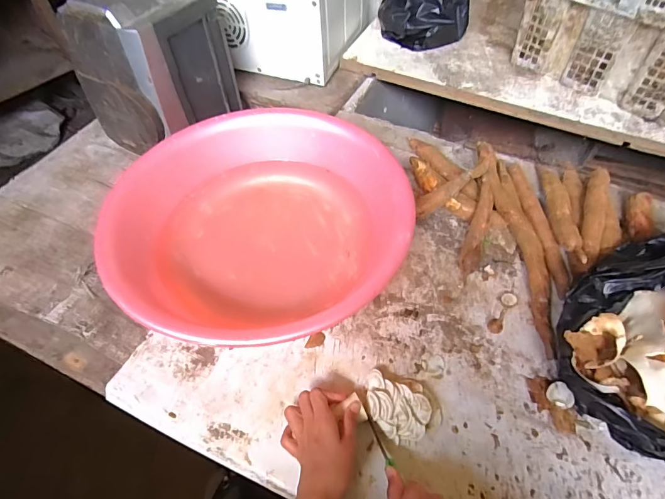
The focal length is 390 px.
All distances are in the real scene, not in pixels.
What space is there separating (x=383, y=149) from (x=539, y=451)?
437mm

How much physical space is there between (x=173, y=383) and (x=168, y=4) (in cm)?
57.2

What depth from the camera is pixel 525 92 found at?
0.785 m

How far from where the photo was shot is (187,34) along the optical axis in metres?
0.650

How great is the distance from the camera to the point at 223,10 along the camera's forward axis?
0.789 m

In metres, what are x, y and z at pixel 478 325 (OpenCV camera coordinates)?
(0.203, 0.106, 0.548)

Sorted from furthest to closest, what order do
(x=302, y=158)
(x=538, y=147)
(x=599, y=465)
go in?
(x=538, y=147) > (x=302, y=158) > (x=599, y=465)

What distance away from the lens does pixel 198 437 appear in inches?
18.72

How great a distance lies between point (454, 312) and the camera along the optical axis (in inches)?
22.11

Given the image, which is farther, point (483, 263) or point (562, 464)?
point (483, 263)

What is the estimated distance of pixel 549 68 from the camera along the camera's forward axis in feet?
2.626

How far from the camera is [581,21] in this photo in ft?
2.320

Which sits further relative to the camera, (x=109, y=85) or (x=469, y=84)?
(x=469, y=84)

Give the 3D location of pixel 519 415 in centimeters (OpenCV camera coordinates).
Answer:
(22.4, 19.8, 47.3)

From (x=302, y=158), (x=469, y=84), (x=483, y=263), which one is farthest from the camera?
(x=469, y=84)

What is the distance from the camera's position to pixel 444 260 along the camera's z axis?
0.614 meters

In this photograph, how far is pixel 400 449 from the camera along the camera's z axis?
1.496ft

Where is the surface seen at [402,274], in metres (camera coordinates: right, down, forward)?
(0.107, 0.039, 0.601)

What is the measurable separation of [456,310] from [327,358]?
7.73 inches

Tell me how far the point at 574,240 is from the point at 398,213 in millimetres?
259

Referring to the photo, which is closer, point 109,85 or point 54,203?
point 109,85

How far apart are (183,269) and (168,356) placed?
0.124 meters

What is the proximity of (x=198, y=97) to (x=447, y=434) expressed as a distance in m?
0.675
